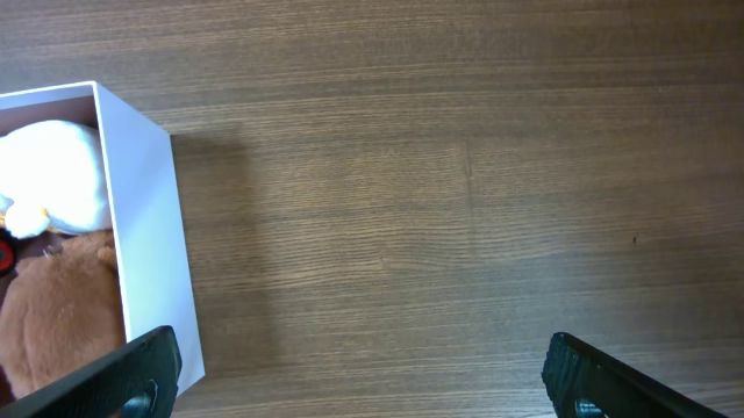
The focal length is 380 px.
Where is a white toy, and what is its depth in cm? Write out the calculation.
Pixel: (52, 175)
Edges: (48, 121), (56, 228)
Apparent size = sqrt((56 - 48)^2 + (228 - 121)^2) = 107 px
Physical size ≈ 6.4 cm
Distance = focal length * physical size / apparent size = 380 * 6.4 / 107 = 22.7 cm
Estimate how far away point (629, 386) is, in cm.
6.7
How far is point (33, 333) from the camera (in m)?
0.201
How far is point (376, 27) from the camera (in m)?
0.324
